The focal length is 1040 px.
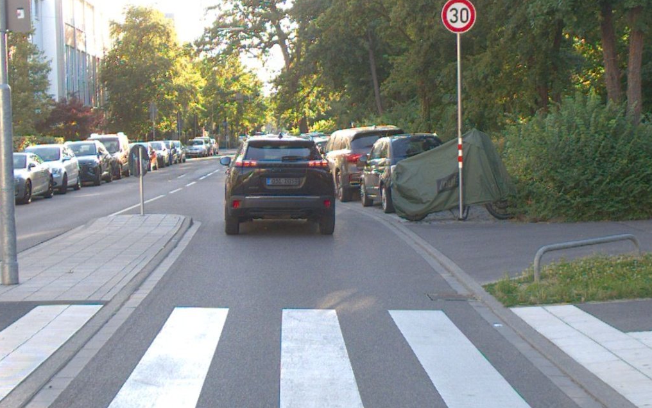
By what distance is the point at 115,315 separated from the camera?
926 cm

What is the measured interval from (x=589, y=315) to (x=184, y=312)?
3.60 metres

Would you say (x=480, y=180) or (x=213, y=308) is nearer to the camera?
(x=213, y=308)

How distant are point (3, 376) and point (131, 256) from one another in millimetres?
6843

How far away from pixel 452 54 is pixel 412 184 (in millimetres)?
12915

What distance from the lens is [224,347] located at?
315 inches

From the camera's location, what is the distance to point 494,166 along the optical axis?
1835 cm

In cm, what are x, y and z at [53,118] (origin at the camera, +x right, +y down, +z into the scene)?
(-1796, -537, 6814)

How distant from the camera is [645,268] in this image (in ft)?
35.7

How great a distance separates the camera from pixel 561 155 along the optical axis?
17651 millimetres

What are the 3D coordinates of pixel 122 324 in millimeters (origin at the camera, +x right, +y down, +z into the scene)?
(-1714, 961, 8828)

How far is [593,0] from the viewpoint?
1855 cm

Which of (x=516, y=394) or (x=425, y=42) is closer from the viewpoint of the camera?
(x=516, y=394)

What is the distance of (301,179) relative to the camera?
624 inches

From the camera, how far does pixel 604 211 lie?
17.4 metres

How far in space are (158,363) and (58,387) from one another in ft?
2.84

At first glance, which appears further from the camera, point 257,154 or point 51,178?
point 51,178

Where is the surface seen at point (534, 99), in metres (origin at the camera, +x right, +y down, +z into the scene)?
(5.29, -2.52, 26.05)

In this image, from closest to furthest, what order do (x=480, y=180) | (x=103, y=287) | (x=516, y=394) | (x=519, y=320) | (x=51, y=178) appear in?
(x=516, y=394), (x=519, y=320), (x=103, y=287), (x=480, y=180), (x=51, y=178)

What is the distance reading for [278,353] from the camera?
7730 mm

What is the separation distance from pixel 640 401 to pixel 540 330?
248 cm

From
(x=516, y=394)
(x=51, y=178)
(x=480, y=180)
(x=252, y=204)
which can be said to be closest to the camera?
(x=516, y=394)

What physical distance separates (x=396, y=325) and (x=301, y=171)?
7.14 meters
